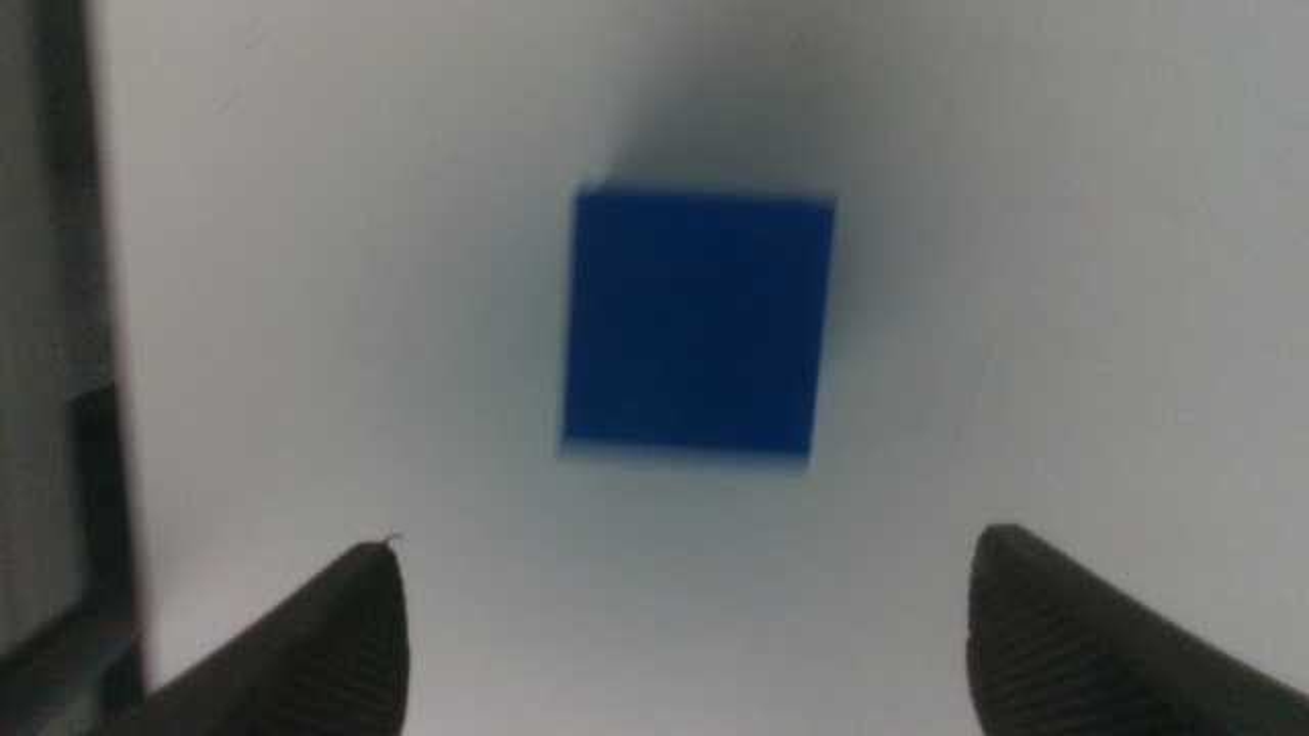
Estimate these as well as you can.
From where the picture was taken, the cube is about 17.1cm away.
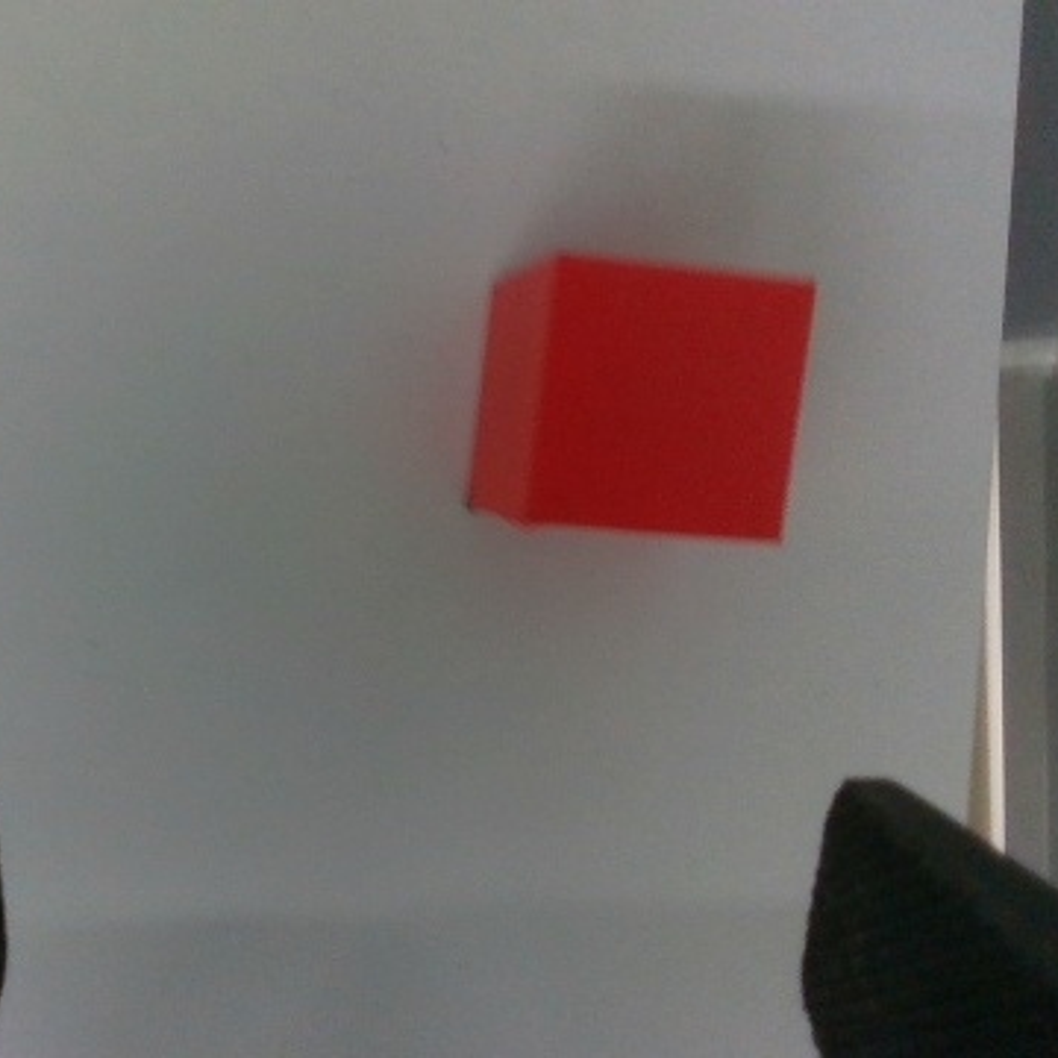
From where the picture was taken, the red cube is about 24.0cm away.
